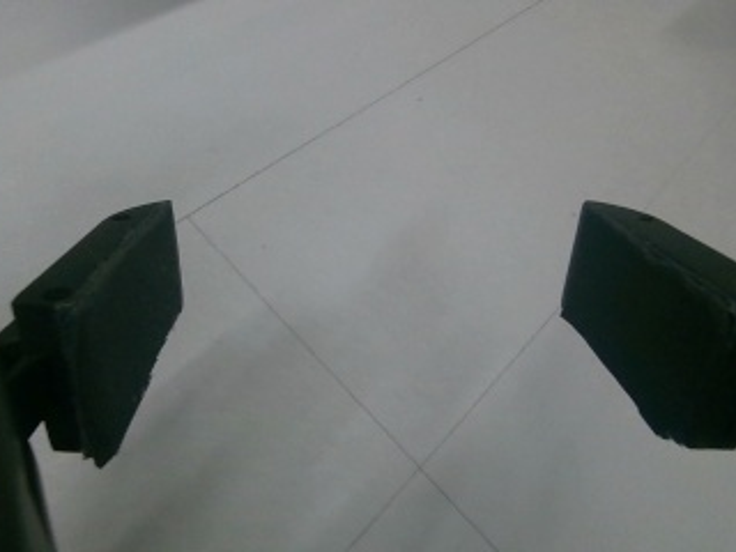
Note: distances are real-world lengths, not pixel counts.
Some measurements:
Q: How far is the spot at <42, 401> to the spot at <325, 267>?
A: Looks like 0.084 meters.
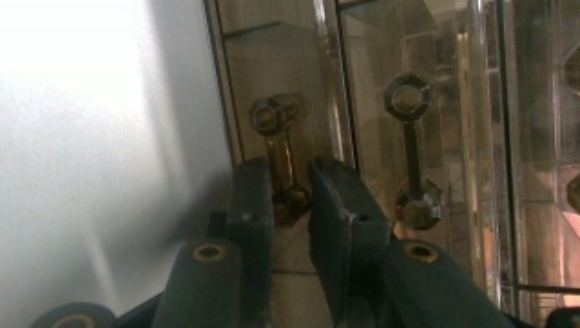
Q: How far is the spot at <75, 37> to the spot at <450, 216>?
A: Looks like 0.088 meters.
